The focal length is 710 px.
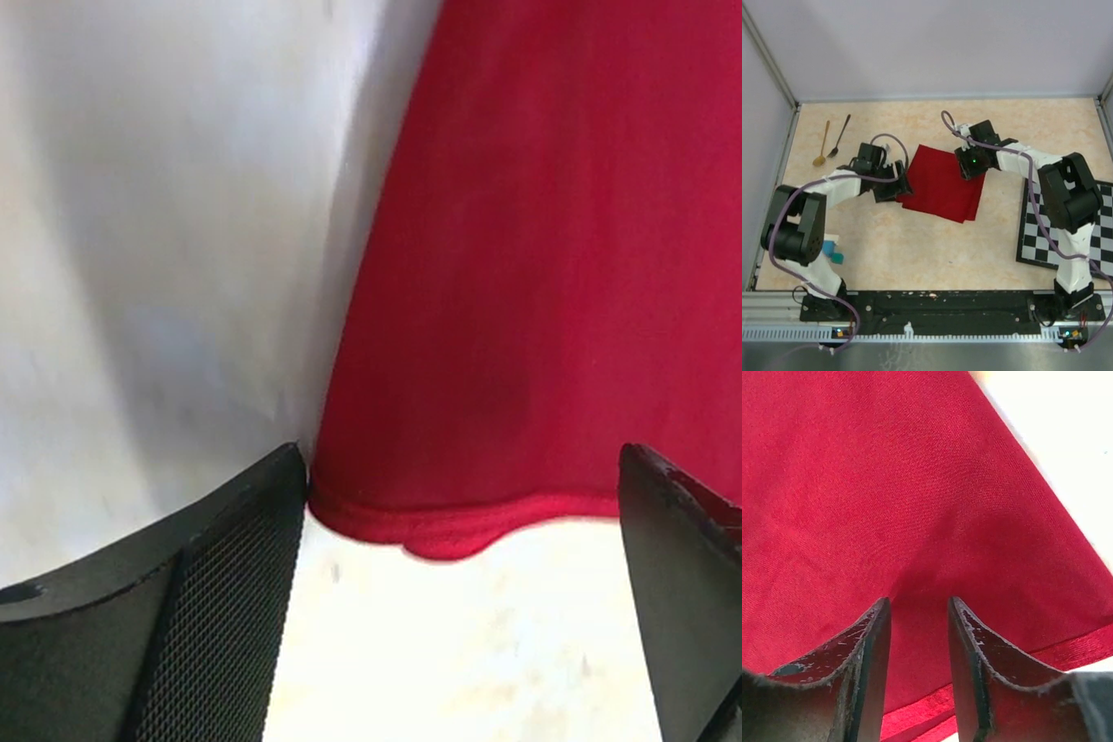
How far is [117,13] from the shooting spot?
111mm

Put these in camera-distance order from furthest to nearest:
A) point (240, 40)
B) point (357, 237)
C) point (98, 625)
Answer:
point (357, 237) > point (240, 40) > point (98, 625)

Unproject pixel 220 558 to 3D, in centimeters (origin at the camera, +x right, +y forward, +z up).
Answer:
(-2.0, 10.1, -2.6)

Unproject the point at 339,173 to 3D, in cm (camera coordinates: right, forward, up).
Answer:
(-0.5, 13.3, 3.7)

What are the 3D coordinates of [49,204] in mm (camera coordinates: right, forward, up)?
(-51, 119, 27)

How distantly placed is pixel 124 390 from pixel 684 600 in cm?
10.3

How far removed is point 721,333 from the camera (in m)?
0.19

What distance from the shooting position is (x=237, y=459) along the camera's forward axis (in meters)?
0.15

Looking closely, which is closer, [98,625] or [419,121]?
[98,625]

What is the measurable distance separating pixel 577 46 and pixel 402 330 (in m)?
0.07

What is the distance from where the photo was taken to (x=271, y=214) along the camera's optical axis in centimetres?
13.2

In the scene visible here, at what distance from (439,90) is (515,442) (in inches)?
3.43

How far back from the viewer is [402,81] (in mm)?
130

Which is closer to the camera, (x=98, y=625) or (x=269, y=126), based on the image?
(x=98, y=625)

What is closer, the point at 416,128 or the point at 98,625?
the point at 98,625

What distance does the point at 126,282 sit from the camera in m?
0.13

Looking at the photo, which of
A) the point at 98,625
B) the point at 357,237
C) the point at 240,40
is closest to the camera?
the point at 98,625

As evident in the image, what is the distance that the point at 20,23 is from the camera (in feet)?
0.35

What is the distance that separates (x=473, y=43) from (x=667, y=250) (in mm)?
74

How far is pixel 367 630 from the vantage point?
18.7 cm

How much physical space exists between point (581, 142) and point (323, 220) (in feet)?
0.19

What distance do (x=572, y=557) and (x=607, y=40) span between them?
14.3cm

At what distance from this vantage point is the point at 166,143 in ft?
0.40
